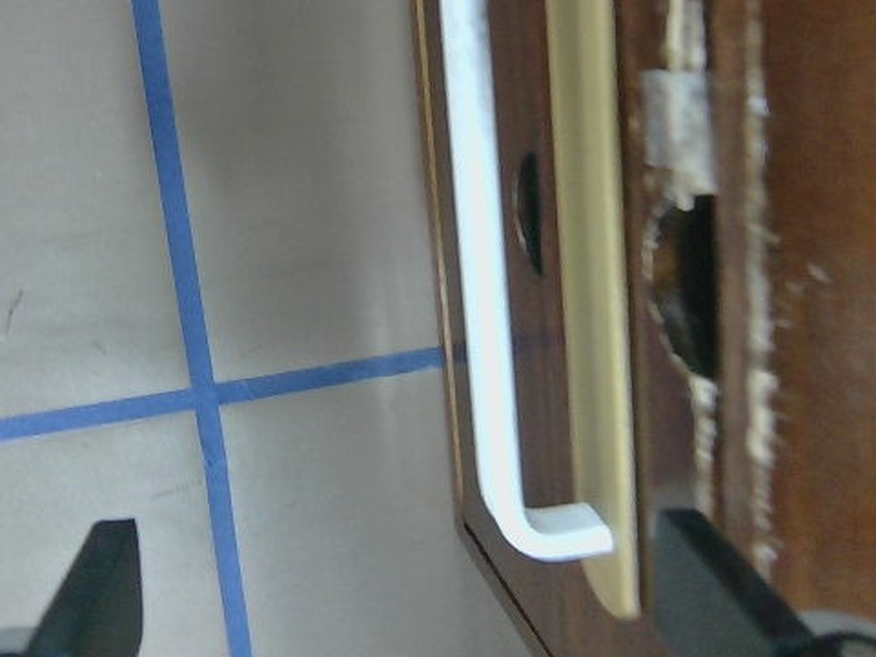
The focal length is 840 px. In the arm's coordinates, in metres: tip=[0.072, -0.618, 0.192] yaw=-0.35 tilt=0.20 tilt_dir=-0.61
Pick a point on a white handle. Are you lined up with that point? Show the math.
White handle: pixel (565, 532)
Going straight down, the gripper lands at: (265, 291)
Gap right in the image: about 0.057 m
Gap up in the image: about -0.029 m
Image right, in the arm's axes = (cos(yaw), sin(yaw)) = (cos(-0.35), sin(-0.35)) = (0.939, -0.343)
Image up, in the arm's axes = (-sin(yaw), cos(yaw)) = (0.343, 0.939)
Move = gap right * image right + gap up * image up = 0.057 * (0.939, -0.343) + (-0.029) * (0.343, 0.939) = (0.044, -0.047) m
New position = tip + move = (0.072, -0.618) + (0.044, -0.047) = (0.116, -0.665) m
Length of the move = sqrt(0.044^2 + (-0.047)^2) = 0.064 m
Lined up (within 0.02 m)? 0.064 >= 0.02, so no
